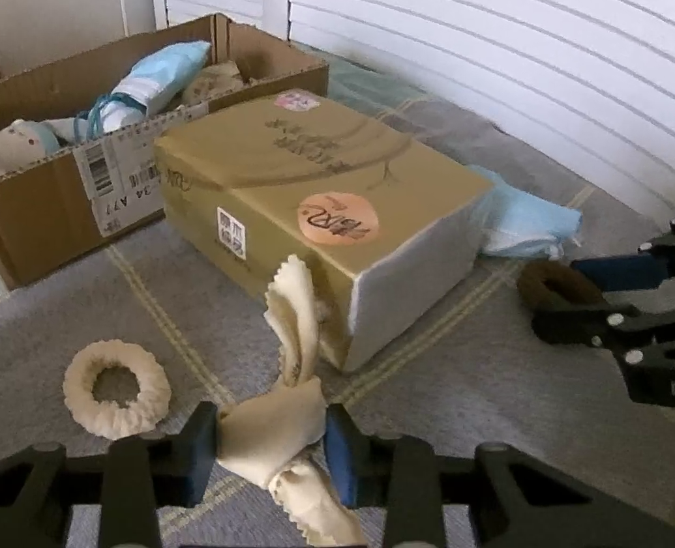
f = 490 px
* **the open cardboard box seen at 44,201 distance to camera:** 0.20 meters
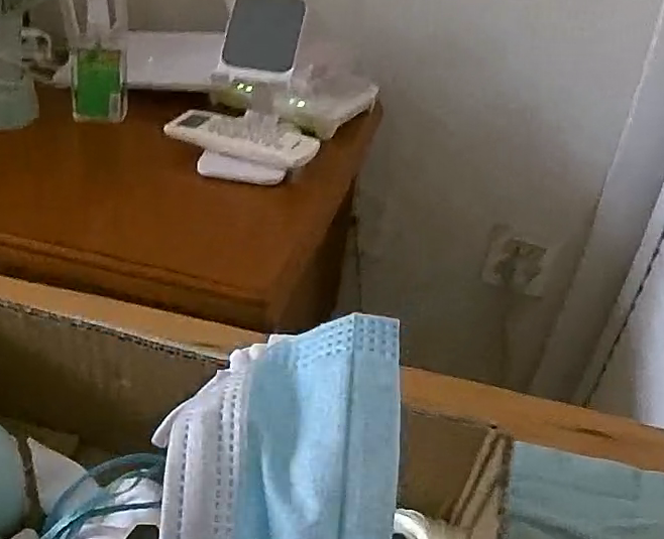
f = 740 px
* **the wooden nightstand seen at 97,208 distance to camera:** 0.57 meters
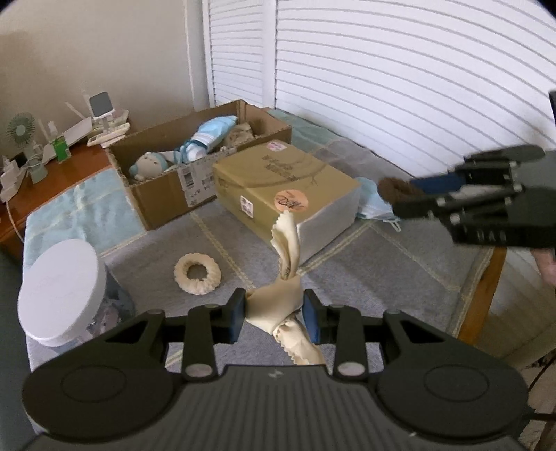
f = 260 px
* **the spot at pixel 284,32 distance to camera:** 0.43 meters
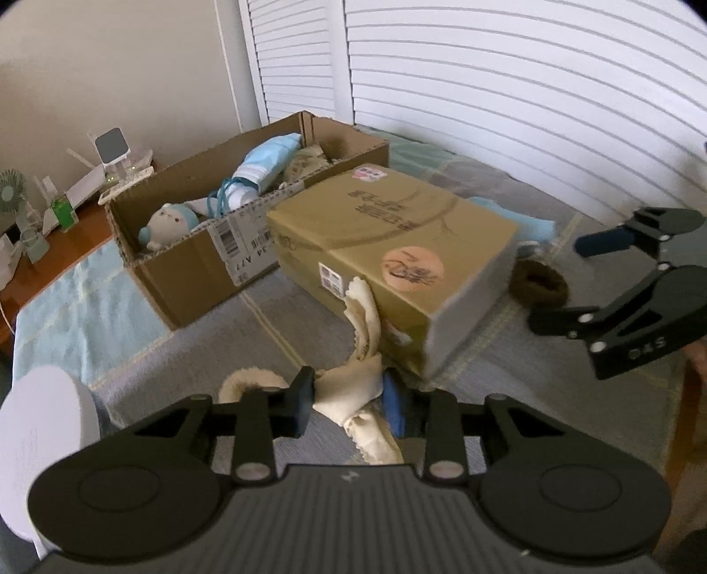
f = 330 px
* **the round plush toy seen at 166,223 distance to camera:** 0.22 meters
